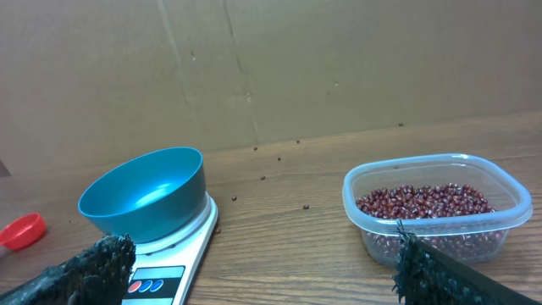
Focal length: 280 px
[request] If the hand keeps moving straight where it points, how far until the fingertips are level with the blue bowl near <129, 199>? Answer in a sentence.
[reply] Depth-wise, along the approach, the blue bowl near <129, 199> lies in front of the fingers by 28.5 centimeters.
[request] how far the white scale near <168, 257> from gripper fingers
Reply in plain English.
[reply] Straight-line range from the fingertips to the white scale near <168, 257>: 29.3 centimeters.
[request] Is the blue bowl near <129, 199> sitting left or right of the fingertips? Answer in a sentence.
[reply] Relative to my fingers, the blue bowl near <129, 199> is on my left.
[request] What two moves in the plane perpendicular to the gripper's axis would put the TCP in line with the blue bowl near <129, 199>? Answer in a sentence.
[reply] In the gripper's own frame, pointing the fingers straight at the blue bowl near <129, 199> calls for a shift of 22.1 centimeters to the left and 17.5 centimeters down.
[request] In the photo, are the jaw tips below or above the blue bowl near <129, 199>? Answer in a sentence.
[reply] In the photo, the jaw tips are below the blue bowl near <129, 199>.
